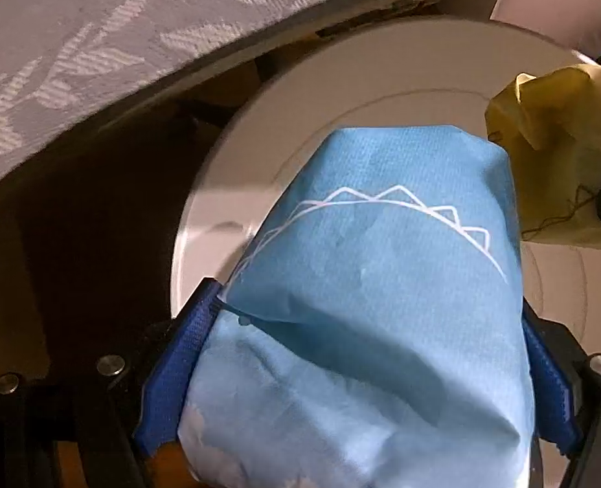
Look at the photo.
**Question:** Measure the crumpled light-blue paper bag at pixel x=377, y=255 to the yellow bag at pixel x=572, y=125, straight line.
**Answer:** 3.4 in.

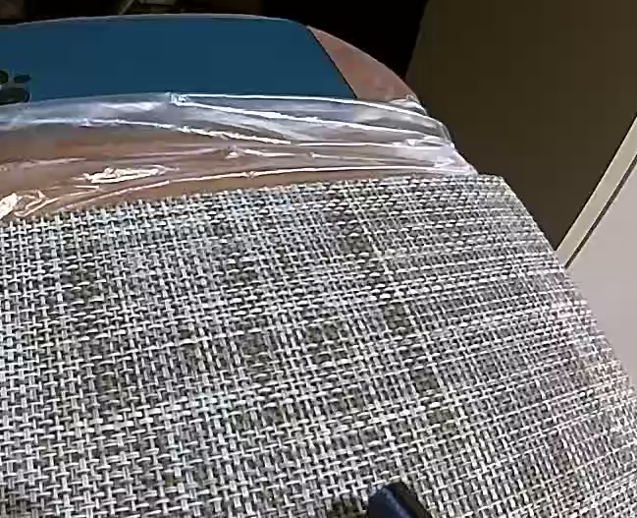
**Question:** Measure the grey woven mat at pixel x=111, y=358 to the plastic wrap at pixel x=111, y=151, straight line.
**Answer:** 2.7 in.

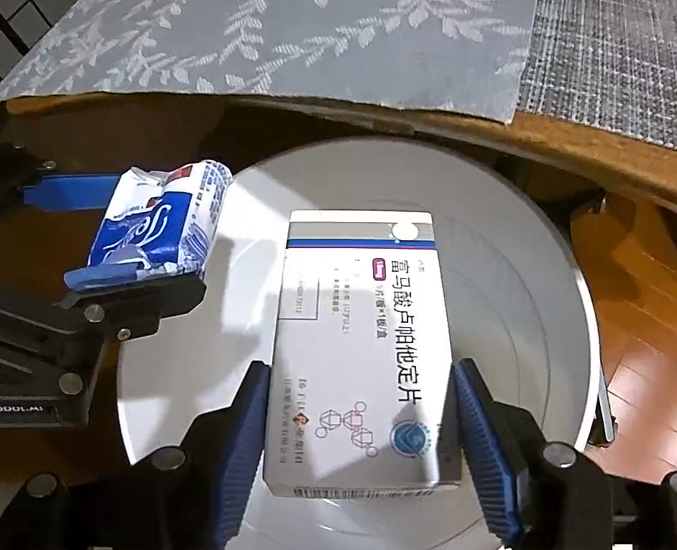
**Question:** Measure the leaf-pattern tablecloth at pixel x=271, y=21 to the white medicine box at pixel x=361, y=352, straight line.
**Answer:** 6.8 in.

